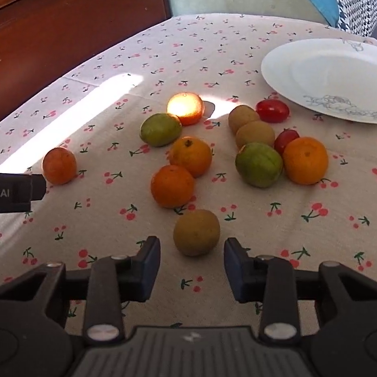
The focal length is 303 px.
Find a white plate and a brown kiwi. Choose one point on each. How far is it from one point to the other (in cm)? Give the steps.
White plate: pixel (349, 78), depth ≈ 29.6 cm
Brown kiwi: pixel (195, 232), depth ≈ 16.9 cm
Gap across the image ≈ 22.4 cm
Depth gap = 29.6 − 16.9 = 12.7 cm
Straight-line distance = √(gap across the image² + depth gap²) = √(22.4² + 12.7²) = 25.7 cm
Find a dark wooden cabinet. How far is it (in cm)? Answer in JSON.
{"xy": [41, 34], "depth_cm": 36.5}
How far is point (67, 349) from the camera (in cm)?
4.8
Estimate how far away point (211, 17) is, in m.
0.510
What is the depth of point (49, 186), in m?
0.242
